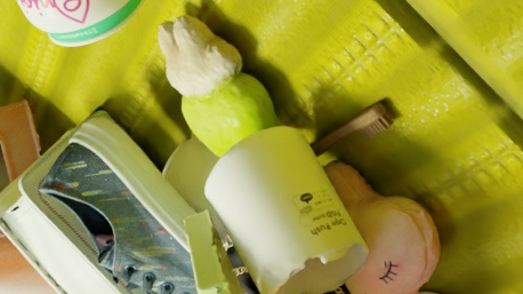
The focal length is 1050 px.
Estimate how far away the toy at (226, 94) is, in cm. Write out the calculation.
Edge pixels: (177, 17), (243, 140)
True span ≈ 9.7 cm
Span in the image = sqrt((243 - 177)^2 + (140 - 17)^2) = 140 px
Distance from the camera = focal length * true span / span in the image = 1050 * 9.7 / 140 = 72.8 cm
